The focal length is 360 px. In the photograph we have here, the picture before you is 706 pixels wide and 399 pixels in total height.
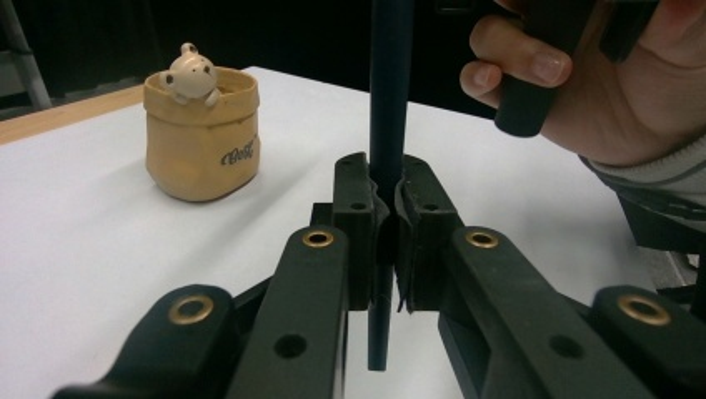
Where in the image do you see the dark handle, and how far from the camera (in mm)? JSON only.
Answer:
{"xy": [387, 100], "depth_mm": 84}

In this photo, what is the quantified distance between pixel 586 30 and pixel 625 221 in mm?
218

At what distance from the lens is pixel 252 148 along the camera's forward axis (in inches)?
10.91

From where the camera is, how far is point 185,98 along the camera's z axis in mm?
221

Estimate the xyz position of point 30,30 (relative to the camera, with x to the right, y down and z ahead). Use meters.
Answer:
(-1.306, -0.686, 1.457)

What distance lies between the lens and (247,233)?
245 mm

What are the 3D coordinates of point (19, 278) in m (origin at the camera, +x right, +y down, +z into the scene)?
(-0.180, 0.043, 0.194)

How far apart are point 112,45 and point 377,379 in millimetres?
2327

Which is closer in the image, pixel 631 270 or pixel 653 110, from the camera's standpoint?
pixel 653 110

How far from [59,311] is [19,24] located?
177.9cm

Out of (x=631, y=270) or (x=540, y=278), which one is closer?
(x=540, y=278)

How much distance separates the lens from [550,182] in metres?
0.36

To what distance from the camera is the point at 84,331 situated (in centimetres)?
17.2

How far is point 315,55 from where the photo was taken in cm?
79.2

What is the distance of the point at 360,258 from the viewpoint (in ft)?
0.27

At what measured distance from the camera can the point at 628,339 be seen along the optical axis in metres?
0.05

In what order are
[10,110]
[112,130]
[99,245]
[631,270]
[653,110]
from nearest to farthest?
1. [653,110]
2. [99,245]
3. [631,270]
4. [112,130]
5. [10,110]

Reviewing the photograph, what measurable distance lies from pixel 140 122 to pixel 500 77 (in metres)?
0.35
